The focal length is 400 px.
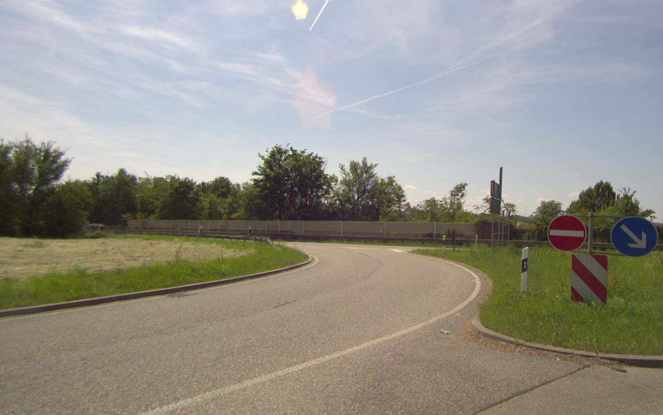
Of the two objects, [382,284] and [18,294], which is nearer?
[18,294]

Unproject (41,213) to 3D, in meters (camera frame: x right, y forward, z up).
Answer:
(-22.61, 33.04, -0.43)

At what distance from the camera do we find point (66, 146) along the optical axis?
34943mm

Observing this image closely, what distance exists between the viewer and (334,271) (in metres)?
12.4

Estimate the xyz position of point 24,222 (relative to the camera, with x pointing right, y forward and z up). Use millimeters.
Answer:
(-23269, 32180, -1100)

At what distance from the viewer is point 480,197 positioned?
43761mm

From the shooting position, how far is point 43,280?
800cm

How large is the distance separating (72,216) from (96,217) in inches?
1773

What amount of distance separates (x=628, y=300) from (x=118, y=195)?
244 feet

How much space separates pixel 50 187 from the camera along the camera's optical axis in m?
33.9

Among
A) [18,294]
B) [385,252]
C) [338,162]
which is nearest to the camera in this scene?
[18,294]

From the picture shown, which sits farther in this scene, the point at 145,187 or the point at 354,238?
the point at 145,187

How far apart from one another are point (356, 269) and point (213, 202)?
59252 mm

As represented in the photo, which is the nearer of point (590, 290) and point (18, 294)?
point (590, 290)

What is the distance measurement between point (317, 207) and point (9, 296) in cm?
3905

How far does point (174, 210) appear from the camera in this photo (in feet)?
200

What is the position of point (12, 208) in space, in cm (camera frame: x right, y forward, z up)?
(-2368, 3156, -11)

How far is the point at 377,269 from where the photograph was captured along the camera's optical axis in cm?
1305

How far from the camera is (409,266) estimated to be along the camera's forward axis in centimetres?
1376

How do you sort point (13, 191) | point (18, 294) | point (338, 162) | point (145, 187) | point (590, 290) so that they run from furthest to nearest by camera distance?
1. point (145, 187)
2. point (338, 162)
3. point (13, 191)
4. point (18, 294)
5. point (590, 290)

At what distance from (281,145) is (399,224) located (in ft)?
61.8

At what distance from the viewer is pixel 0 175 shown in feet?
102

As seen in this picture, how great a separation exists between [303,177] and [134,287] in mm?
39201
